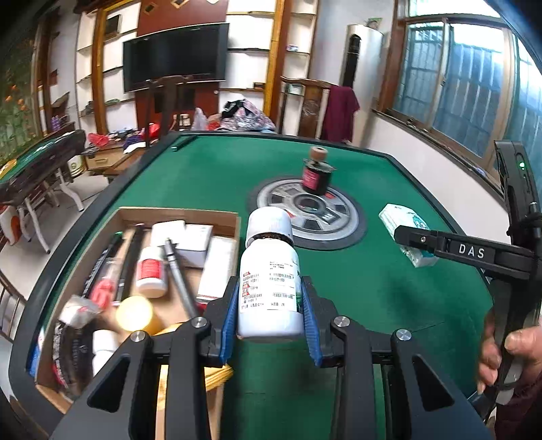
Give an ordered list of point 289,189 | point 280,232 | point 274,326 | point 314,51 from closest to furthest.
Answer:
point 274,326 < point 280,232 < point 289,189 < point 314,51

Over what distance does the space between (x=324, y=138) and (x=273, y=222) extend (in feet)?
4.26

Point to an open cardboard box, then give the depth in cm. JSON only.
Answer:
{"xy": [176, 213], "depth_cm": 27.3}

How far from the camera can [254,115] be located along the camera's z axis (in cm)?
167.3

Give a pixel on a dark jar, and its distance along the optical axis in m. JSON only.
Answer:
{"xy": [317, 173], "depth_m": 0.378}

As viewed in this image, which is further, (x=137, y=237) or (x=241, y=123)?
(x=241, y=123)

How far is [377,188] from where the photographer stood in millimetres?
481

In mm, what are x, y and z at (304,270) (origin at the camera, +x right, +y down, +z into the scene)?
(44, 54, 265)

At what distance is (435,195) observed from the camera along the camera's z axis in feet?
3.52

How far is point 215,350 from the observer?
0.07 meters

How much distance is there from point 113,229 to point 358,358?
1.085ft

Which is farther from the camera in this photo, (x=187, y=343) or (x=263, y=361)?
(x=263, y=361)

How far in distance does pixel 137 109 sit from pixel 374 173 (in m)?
2.56

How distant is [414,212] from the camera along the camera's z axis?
0.653ft

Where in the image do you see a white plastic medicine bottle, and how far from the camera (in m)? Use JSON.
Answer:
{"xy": [269, 281], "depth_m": 0.096}

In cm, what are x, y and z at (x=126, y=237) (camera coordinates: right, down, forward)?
(-21.9, 1.4, 26.3)

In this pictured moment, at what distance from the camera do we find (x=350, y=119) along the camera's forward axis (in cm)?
112.0

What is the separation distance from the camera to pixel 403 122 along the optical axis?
1.32 m

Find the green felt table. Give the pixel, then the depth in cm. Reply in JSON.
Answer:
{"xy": [210, 176], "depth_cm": 42.8}

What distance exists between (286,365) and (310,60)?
2.25 meters

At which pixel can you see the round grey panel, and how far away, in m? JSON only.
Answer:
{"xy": [307, 217], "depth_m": 0.349}

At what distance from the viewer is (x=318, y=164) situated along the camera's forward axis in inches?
15.37
